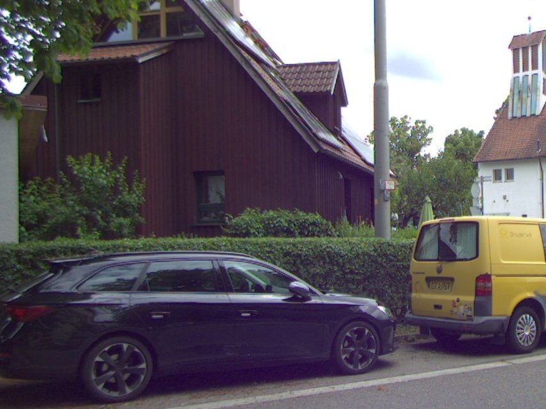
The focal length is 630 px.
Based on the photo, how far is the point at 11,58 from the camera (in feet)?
30.5

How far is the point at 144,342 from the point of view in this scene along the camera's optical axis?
6732 millimetres

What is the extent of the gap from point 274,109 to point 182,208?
139 inches

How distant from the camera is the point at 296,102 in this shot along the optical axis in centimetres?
1948

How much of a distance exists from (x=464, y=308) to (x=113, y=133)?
35.5ft

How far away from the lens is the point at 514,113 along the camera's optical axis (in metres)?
56.2

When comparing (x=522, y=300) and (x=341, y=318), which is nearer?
(x=341, y=318)

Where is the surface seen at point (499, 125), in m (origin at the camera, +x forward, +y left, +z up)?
(56.02, -20.76, 7.09)

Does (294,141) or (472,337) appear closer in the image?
(472,337)

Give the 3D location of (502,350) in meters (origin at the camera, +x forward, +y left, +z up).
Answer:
(8.44, -3.23, -1.98)

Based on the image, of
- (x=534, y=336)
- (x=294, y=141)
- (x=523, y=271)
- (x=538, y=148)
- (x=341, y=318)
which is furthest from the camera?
(x=538, y=148)

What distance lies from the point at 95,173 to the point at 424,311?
8744 millimetres

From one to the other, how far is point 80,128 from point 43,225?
9.46 ft

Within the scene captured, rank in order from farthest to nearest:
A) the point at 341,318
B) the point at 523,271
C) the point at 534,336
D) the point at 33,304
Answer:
the point at 534,336
the point at 523,271
the point at 341,318
the point at 33,304

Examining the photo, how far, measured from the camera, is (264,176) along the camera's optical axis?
16565 millimetres

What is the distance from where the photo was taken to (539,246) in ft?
29.3

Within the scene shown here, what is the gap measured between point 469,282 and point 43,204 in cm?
1056

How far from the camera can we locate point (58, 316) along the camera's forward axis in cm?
650

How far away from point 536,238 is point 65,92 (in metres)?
12.6

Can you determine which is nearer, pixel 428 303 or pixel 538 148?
pixel 428 303

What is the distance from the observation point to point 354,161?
1852 centimetres

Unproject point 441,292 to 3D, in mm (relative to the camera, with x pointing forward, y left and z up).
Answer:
(8888, -2435, -1217)

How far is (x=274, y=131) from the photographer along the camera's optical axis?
16514 mm
